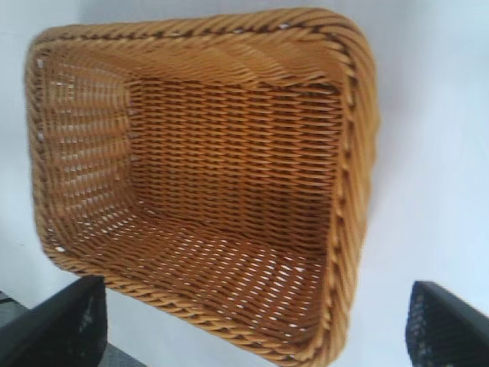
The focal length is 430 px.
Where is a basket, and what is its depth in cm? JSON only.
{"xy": [349, 170], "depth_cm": 19.8}
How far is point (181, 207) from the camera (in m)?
0.370
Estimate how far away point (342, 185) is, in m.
0.202
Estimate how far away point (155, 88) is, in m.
0.359
